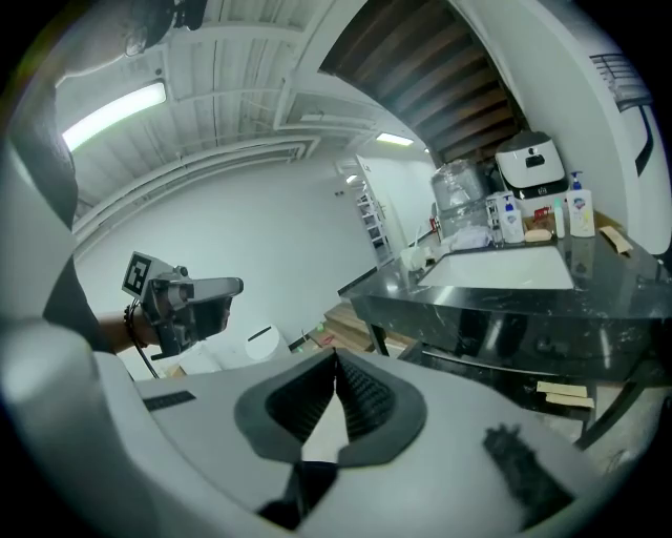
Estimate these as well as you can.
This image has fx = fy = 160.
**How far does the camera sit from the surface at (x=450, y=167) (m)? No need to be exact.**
1.19 meters

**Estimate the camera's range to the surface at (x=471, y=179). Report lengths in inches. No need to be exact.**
43 inches

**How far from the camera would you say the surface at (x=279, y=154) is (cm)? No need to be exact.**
198 centimeters

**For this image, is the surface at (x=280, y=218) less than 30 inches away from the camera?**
no

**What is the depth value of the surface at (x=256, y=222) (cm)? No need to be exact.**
188 centimeters

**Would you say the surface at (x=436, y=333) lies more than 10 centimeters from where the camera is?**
yes

